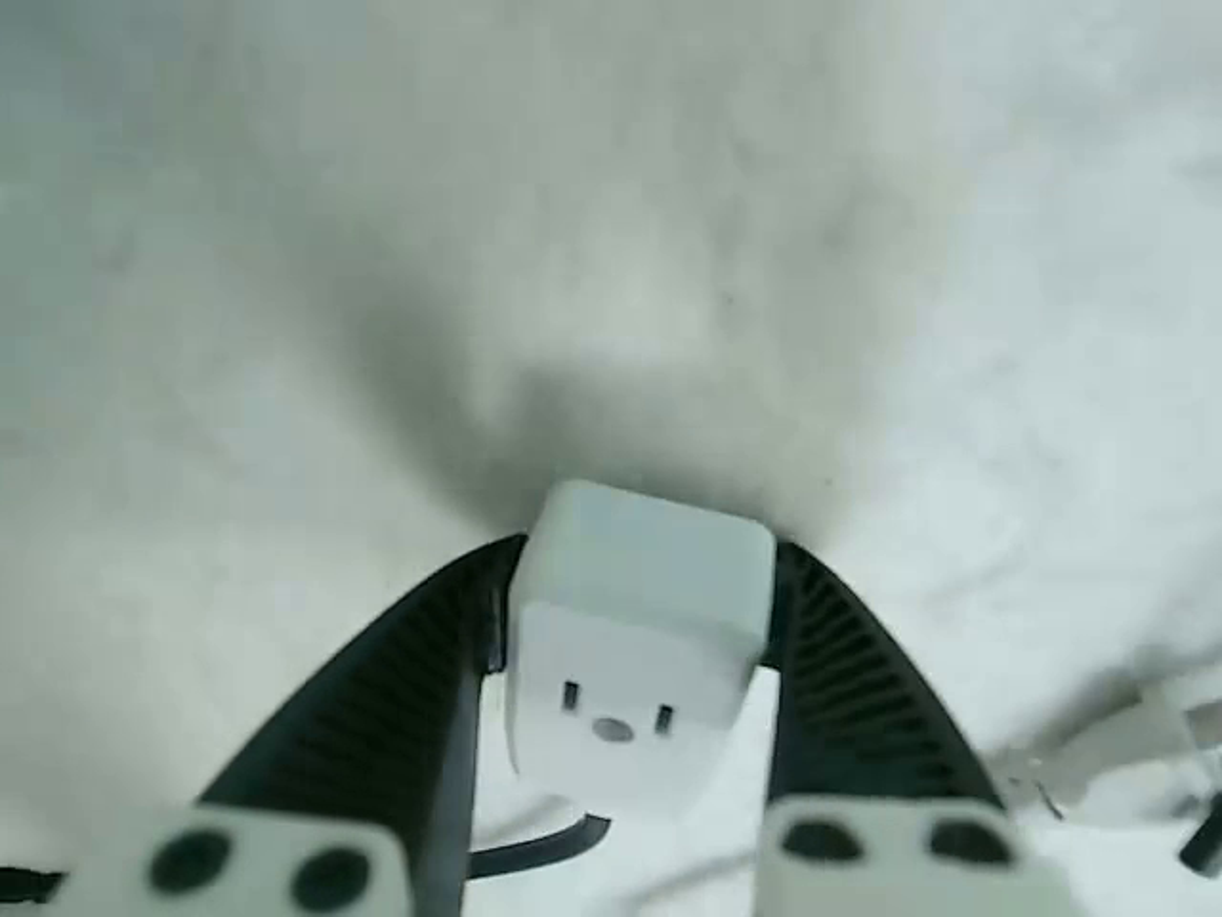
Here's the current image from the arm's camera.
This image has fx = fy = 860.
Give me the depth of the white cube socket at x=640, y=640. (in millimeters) Approx. 107 mm
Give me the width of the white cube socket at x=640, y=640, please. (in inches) Approx. 1.3 in
